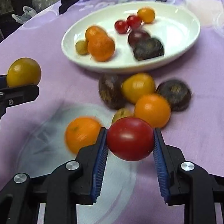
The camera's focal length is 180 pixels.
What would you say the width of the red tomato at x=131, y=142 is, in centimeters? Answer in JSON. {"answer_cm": 2.9}
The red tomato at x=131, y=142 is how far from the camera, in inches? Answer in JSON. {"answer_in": 4.0}
